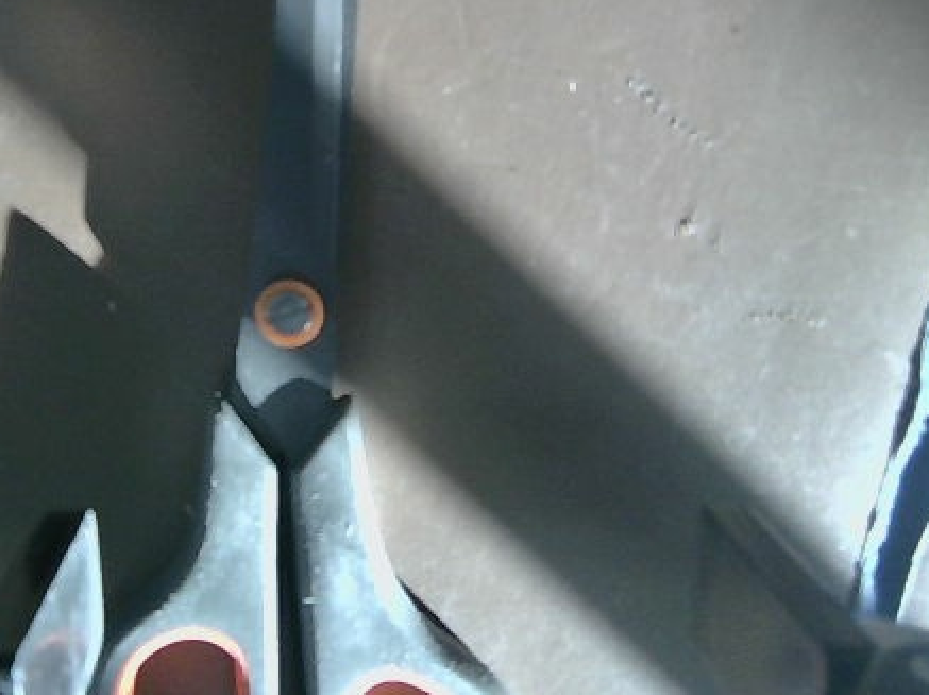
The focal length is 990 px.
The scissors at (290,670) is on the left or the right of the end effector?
Left.
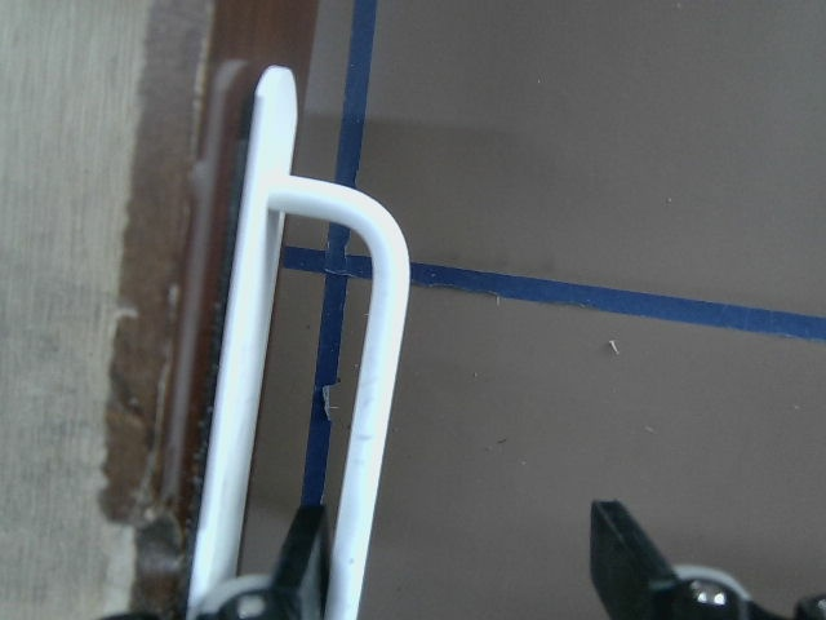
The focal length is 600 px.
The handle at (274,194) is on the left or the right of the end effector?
Left.
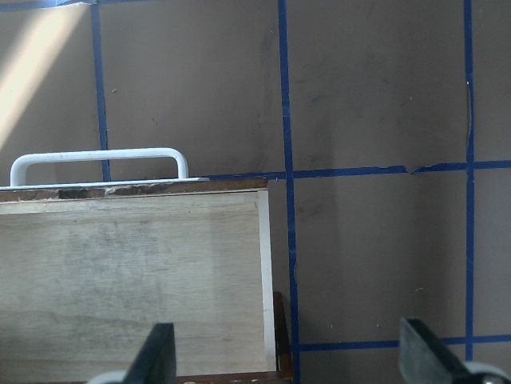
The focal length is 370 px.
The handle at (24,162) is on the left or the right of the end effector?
Left.
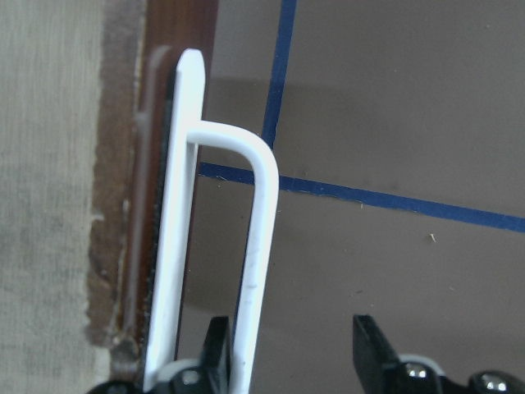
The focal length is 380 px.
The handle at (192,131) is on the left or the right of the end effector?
Left.
